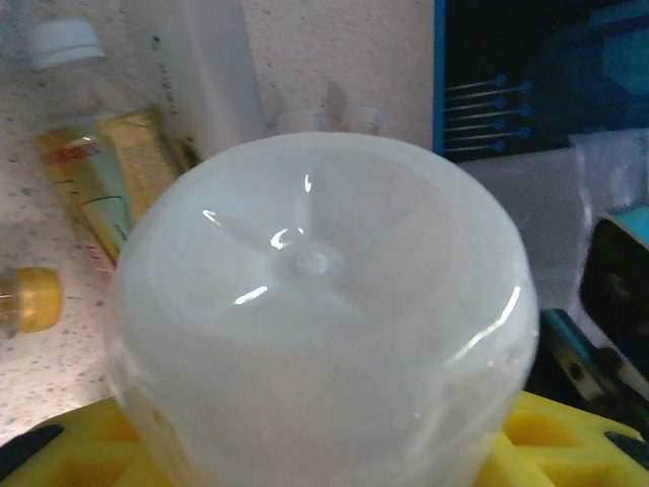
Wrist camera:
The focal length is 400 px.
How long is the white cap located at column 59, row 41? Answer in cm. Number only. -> 2.9
